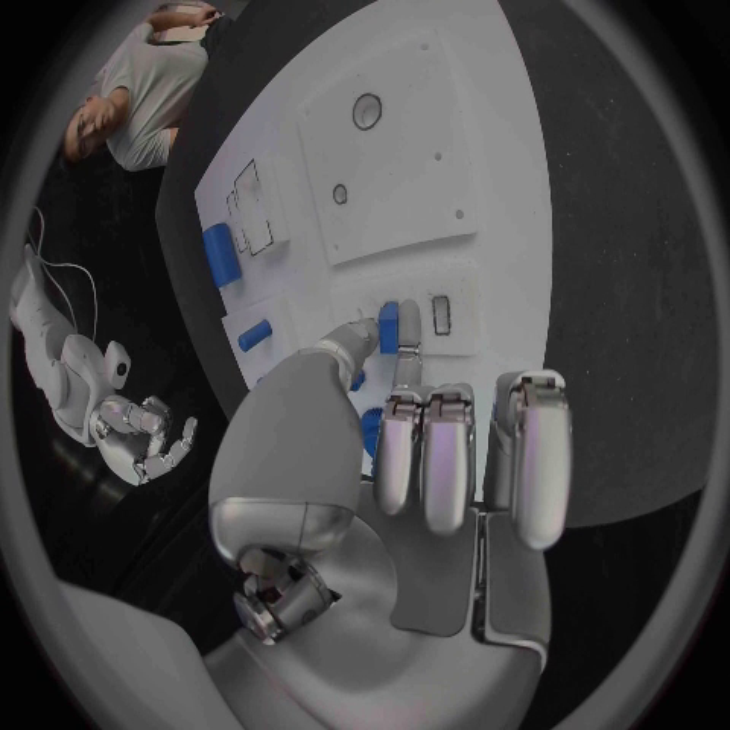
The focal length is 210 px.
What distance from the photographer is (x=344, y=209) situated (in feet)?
0.431

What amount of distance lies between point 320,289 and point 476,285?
0.127 meters

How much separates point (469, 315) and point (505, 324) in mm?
27

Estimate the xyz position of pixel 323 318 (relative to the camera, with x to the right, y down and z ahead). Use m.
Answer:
(-0.041, -0.035, 0.189)

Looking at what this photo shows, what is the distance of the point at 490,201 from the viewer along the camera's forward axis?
0.096 m

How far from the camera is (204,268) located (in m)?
0.268

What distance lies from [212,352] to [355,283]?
382 millimetres

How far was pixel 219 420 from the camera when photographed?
77.5 centimetres

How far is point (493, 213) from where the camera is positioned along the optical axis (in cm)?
9.9

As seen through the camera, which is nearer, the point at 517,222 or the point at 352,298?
the point at 517,222

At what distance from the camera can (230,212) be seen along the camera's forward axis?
17.3 centimetres

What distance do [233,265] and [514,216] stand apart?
0.268 m

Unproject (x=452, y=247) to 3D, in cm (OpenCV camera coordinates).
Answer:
(5.4, -6.0, 11.8)

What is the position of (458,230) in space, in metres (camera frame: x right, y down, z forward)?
(0.053, -0.064, 0.107)

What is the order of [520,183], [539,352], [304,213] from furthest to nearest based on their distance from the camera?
[304,213], [539,352], [520,183]

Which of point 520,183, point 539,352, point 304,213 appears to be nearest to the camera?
point 520,183

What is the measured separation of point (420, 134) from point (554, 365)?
6.06 inches

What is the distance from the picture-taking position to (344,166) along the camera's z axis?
0.386 feet

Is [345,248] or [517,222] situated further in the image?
[345,248]

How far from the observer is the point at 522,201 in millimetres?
87

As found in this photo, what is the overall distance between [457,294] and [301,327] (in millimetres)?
150

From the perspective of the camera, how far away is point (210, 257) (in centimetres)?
18.8

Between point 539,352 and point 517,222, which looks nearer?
point 517,222
